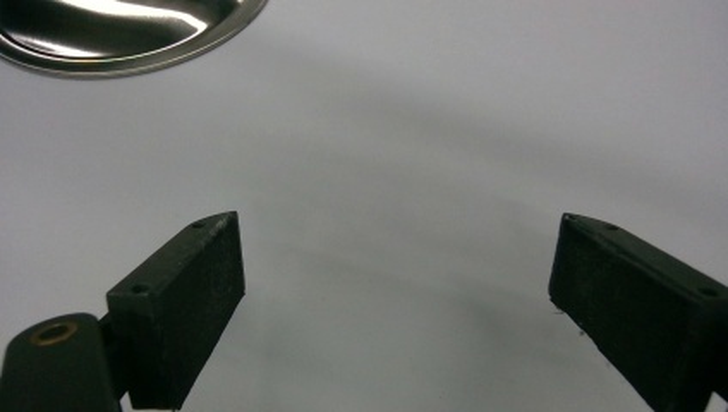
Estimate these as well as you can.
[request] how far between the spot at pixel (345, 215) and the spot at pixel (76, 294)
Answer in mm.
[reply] 89 millimetres
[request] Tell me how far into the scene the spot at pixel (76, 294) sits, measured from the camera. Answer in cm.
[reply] 11.5 centimetres
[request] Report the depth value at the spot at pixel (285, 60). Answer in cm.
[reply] 16.9 centimetres
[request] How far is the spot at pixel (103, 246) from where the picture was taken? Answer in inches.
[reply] 4.8 inches
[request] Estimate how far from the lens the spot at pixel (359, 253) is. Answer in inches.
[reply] 5.0 inches
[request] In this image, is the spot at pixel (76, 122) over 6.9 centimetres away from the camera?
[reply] Yes
